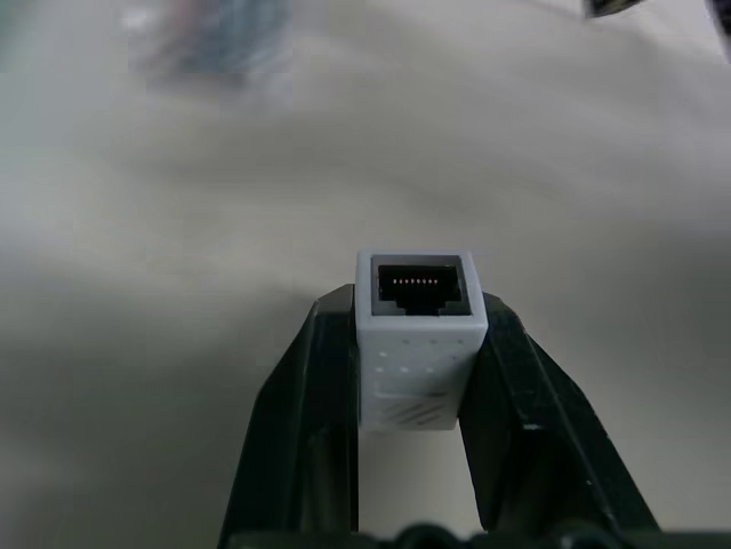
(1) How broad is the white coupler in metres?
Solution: approximately 0.020 meters
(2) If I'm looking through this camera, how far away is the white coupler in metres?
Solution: approximately 0.069 meters
